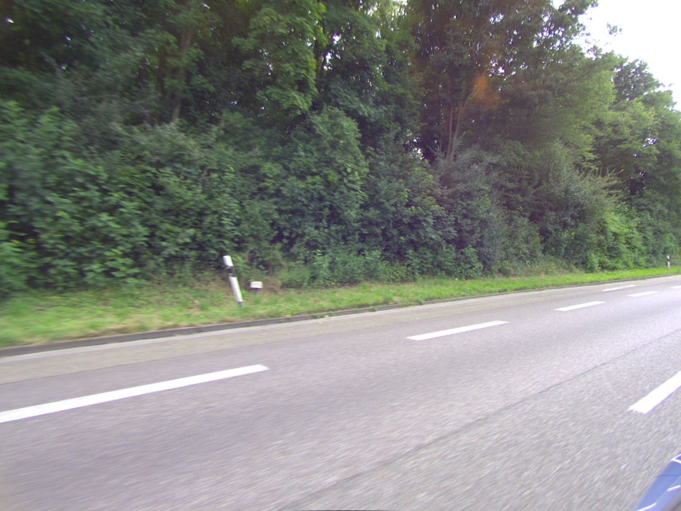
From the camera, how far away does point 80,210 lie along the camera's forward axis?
31.2ft

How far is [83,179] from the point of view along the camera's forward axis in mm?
9629

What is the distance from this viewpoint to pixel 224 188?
1176 centimetres

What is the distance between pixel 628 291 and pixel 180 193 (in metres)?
16.3

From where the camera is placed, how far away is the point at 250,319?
28.9 ft

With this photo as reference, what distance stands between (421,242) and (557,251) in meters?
13.0

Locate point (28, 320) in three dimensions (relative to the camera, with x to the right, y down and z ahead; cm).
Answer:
(-518, 105, 710)

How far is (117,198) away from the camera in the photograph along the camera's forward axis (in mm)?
9992

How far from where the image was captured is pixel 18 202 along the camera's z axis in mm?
8951

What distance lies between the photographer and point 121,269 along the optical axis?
9.39 m

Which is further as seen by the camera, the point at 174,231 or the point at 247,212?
the point at 247,212

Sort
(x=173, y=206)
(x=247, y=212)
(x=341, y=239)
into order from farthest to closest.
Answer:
(x=341, y=239)
(x=247, y=212)
(x=173, y=206)

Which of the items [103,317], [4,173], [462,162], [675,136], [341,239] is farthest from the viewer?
[675,136]

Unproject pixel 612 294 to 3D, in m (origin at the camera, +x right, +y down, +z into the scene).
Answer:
(9.72, 1.34, 14.99)

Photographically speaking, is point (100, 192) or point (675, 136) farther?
point (675, 136)

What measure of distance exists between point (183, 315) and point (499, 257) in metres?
15.3

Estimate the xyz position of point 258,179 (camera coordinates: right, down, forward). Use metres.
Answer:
(-2.67, -2.38, 13.72)

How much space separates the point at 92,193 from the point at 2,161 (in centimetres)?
166

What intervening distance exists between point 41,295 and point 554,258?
82.9 feet

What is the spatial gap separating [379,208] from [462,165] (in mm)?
6636

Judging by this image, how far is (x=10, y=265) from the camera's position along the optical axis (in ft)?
27.7

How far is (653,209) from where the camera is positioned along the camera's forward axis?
3801cm

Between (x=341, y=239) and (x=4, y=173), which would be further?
(x=341, y=239)
